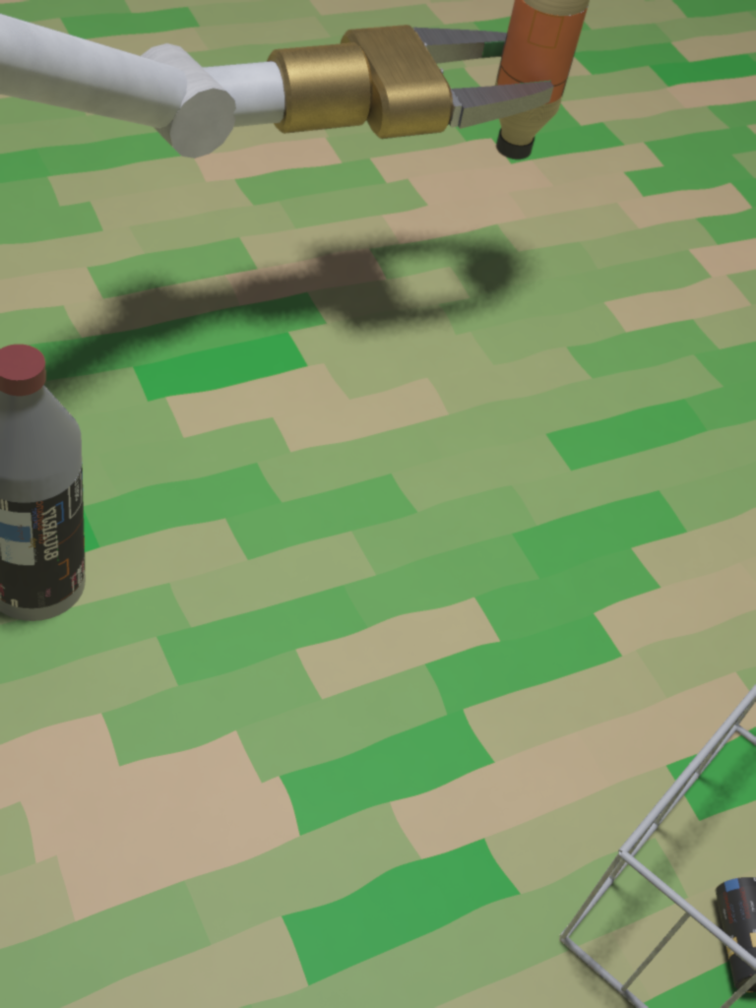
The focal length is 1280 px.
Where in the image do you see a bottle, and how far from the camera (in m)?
(537,59), 0.958 m

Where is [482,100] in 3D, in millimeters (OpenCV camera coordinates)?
(77, -297, 942)

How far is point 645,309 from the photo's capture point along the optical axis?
120.5 cm

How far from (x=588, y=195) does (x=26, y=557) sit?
0.74 m

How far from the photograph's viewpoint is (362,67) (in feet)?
3.02

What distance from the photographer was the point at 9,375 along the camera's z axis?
733 millimetres

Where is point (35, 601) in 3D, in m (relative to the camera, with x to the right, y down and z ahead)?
(-0.232, 0.066, 0.865)

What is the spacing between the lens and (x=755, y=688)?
78.3cm

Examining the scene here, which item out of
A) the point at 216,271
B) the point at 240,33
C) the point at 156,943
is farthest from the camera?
the point at 240,33

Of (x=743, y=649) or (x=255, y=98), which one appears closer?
(x=255, y=98)

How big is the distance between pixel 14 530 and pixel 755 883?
0.52m

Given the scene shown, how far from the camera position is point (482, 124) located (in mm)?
1362

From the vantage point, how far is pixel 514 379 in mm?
1114

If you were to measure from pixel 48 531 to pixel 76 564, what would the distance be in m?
0.06

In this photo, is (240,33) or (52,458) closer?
(52,458)

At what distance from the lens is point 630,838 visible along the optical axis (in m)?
0.70

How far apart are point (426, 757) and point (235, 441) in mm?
307

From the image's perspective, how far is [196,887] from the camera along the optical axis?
0.78 metres
